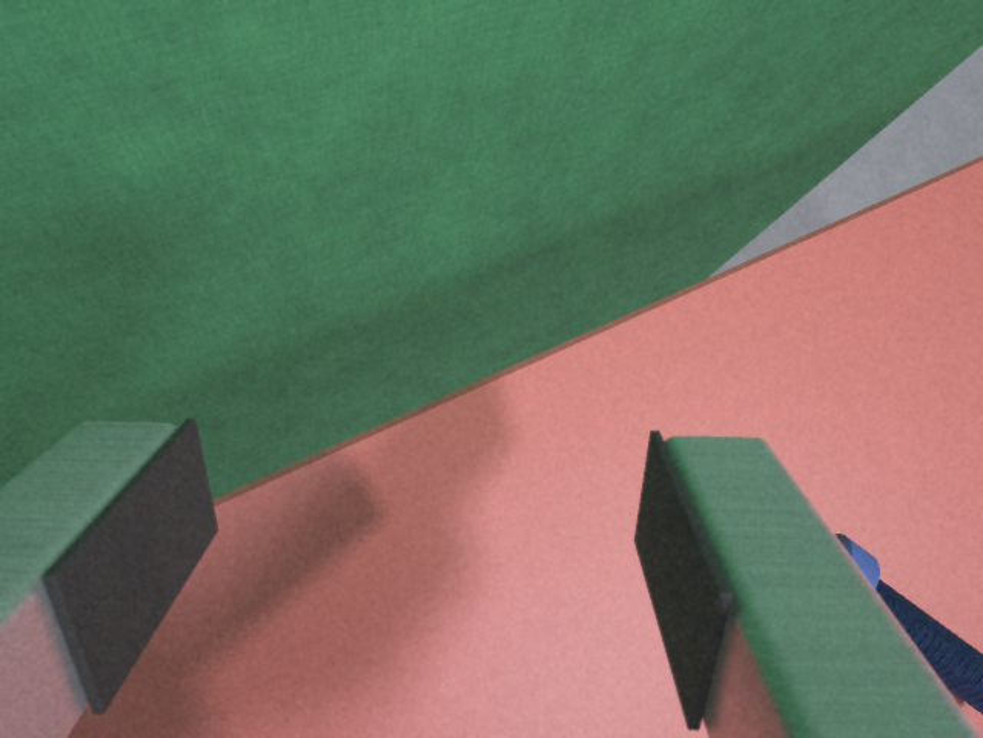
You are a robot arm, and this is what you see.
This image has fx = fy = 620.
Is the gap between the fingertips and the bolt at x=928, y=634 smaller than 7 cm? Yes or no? No
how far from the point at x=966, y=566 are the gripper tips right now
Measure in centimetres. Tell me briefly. I'd put it at 16.2 cm.
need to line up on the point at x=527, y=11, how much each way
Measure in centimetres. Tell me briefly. 2.2 cm right and 7.7 cm up, then it's aligned.
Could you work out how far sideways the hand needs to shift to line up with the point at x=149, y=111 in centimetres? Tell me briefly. Roughly 13.0 cm left for the point at x=149, y=111.
